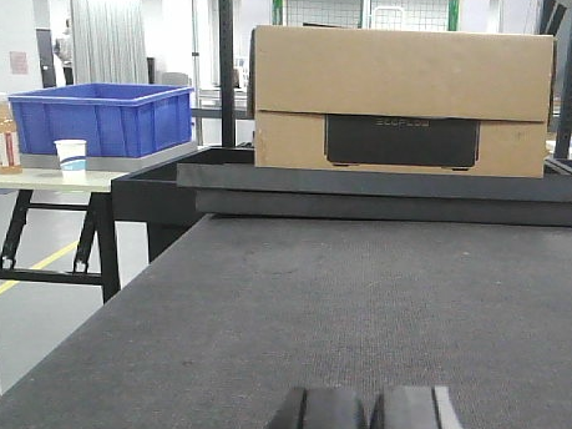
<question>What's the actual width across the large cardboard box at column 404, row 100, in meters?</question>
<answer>Approx. 0.206m</answer>
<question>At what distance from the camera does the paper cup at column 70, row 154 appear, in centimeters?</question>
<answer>Approx. 137.2cm</answer>
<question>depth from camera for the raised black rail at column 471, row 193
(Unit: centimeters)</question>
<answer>Approx. 93.9cm</answer>
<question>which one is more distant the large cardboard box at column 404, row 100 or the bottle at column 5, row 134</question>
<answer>The bottle</answer>
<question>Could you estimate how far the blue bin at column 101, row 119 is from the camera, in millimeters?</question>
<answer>Approx. 1434mm</answer>
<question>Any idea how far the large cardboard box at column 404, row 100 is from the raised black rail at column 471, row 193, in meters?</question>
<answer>Approx. 0.175m</answer>
